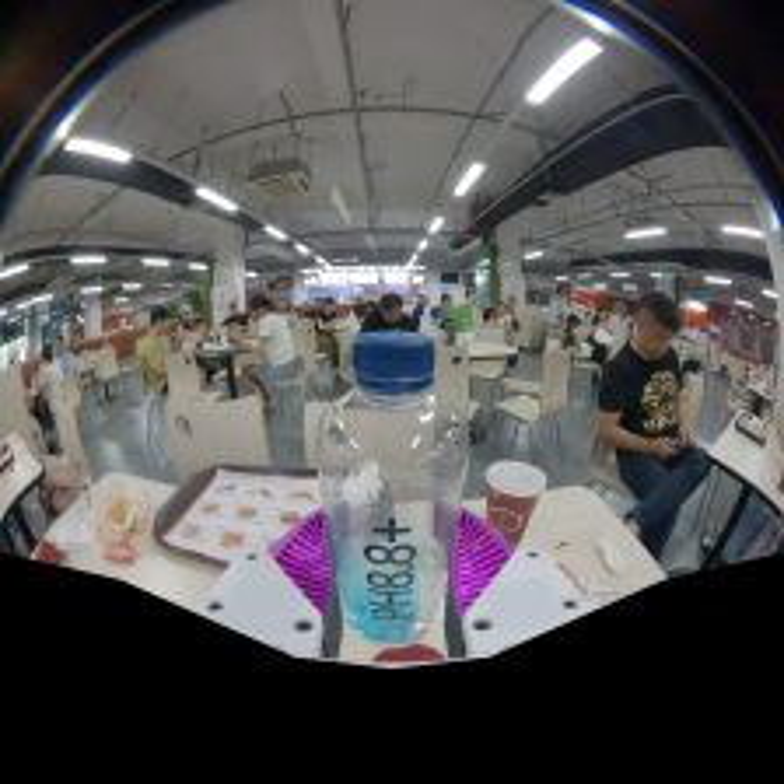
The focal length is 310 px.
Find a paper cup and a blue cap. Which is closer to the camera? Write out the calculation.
Paper cup: pixel (512, 488), depth ≈ 37.6 cm
Blue cap: pixel (386, 362), depth ≈ 9.1 cm
Compare the depths: 9.1 < 37.6
Closer: blue cap
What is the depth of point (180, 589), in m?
0.28
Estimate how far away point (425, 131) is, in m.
2.89
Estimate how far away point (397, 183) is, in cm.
462.5
